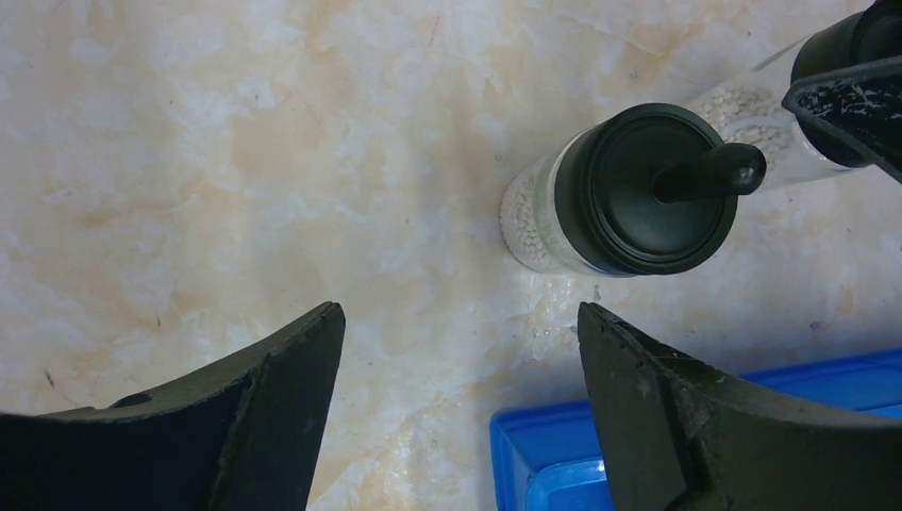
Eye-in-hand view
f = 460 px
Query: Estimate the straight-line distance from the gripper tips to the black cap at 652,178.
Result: Around 0.082 metres, I'd say.
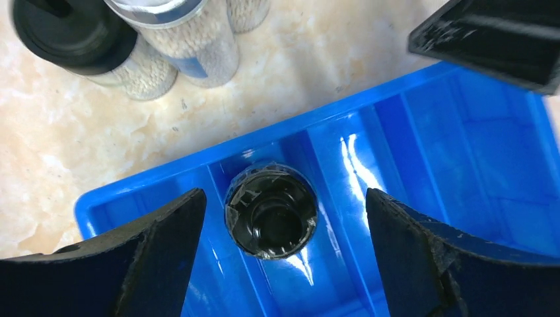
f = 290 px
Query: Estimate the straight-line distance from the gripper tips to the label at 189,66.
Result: Around 0.124 metres, I'd say.
